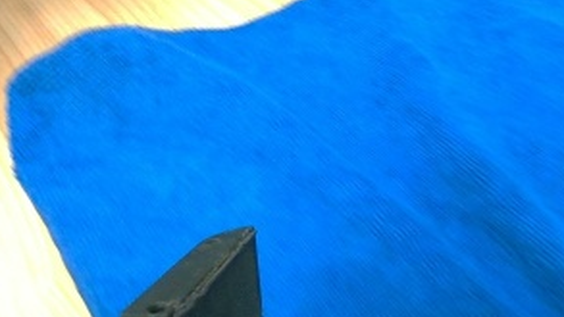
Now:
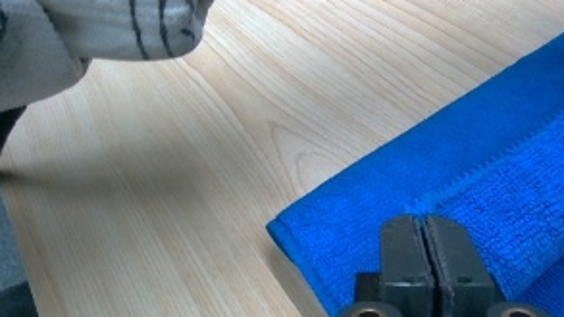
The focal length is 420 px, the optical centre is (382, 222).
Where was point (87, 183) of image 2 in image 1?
out of view
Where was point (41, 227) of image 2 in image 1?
out of view
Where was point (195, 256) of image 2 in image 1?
out of view
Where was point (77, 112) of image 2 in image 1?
out of view
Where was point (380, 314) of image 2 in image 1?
on the gripper
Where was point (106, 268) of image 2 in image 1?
out of view
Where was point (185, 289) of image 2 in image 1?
out of view
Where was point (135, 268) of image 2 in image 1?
out of view
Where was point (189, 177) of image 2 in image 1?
out of view
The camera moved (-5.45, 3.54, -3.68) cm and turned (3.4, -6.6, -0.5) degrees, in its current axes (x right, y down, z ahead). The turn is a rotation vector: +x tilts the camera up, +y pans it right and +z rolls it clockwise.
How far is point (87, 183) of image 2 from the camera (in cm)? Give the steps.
Same point in image 1: out of view, so can't triangulate
Depth by eye ≈ 20.9 cm
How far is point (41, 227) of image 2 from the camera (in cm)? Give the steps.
Same point in image 1: out of view, so can't triangulate
Depth by eye ≈ 19.6 cm
